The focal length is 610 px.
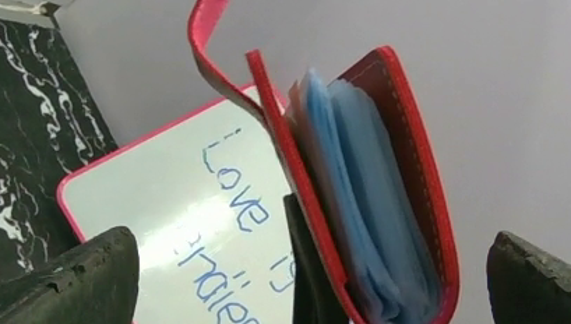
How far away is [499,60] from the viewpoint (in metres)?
0.706

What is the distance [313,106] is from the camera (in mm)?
142

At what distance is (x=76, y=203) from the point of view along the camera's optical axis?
0.710 metres

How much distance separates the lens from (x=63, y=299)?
107 millimetres

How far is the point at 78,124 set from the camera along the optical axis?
84.2 centimetres

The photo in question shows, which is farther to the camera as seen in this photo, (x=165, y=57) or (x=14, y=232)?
(x=165, y=57)

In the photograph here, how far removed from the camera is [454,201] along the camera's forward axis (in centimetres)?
73.9

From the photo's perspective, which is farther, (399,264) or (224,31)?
(224,31)

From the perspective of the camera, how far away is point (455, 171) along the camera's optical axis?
0.735 meters

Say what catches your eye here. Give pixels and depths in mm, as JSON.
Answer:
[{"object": "holder", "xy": [419, 176], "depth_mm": 138}, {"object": "pale-blue sleeves", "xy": [367, 194], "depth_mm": 141}]

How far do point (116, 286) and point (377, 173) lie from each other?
0.210 ft

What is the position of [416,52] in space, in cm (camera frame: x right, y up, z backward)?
(16.5, 13.6, -74.6)

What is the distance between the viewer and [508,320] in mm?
128

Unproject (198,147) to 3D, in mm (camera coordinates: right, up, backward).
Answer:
(-105, 18, -756)

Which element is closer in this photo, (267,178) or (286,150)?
(286,150)

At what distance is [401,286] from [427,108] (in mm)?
632

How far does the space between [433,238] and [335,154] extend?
3.0cm

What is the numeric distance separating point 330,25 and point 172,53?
0.246m
